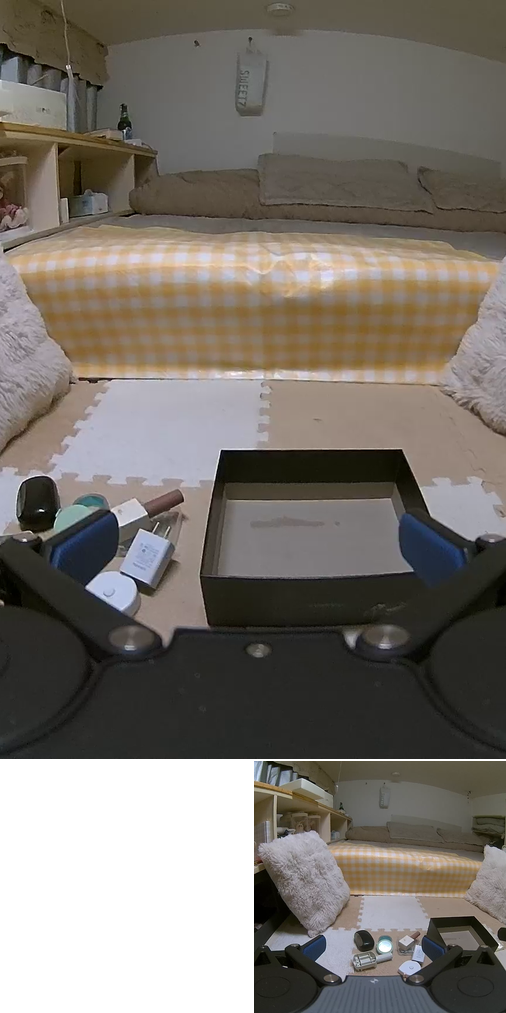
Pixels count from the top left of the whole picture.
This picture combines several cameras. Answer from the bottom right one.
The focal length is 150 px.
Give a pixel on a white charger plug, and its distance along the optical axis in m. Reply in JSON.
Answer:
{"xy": [418, 954], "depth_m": 0.352}

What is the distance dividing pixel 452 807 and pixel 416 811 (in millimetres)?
655

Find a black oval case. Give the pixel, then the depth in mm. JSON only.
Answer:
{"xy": [364, 940], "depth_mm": 405}

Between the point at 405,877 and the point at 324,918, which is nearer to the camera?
the point at 324,918

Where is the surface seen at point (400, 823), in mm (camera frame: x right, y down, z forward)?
(293, -893, 1883)

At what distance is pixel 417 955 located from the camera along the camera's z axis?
13.78 inches

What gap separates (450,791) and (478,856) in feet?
3.75

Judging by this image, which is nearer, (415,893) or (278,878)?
(278,878)

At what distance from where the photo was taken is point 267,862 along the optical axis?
0.33m

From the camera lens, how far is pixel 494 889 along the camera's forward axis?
56.8cm

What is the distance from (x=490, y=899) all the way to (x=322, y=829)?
47.05 inches

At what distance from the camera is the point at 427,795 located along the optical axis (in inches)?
71.10

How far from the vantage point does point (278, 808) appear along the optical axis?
515 mm

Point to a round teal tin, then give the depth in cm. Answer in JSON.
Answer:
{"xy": [384, 944], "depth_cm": 40.2}

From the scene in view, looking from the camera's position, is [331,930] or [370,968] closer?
[370,968]

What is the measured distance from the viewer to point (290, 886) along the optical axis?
0.38 meters

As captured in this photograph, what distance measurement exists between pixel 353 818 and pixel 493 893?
1.94 metres

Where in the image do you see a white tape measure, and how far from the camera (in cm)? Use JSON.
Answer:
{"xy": [410, 967], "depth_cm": 32.3}

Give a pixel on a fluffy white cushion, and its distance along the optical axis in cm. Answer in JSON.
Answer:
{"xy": [304, 881], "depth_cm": 41.5}

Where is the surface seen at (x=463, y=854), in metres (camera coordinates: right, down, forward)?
(1.065, -0.445, 1.590)

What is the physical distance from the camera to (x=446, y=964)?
0.222ft
